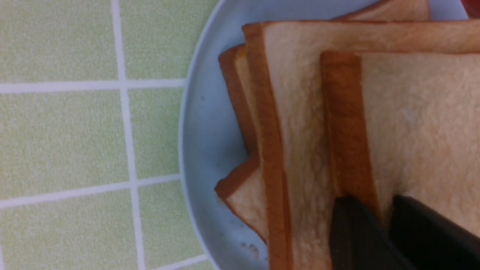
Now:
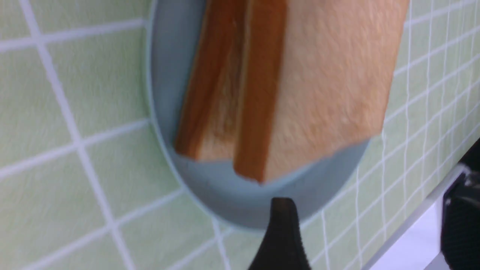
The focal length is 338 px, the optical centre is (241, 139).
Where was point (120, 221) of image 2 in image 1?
out of view
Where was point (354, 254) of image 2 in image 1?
out of view
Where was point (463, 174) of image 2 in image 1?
out of view
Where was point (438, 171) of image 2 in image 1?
out of view
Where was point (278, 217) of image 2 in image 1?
on the gripper
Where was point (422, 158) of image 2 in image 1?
out of view
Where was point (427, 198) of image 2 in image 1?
out of view
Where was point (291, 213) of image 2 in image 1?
on the gripper
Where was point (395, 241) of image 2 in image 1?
out of view
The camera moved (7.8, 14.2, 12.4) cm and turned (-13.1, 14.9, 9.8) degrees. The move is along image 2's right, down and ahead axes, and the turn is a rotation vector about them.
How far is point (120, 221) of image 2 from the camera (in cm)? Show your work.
Same point in image 1: out of view, so can't triangulate
Depth by eye ≈ 14.7 cm
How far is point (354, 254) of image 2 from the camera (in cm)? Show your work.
Same point in image 1: out of view, so can't triangulate
Depth by eye ≈ 31.0 cm
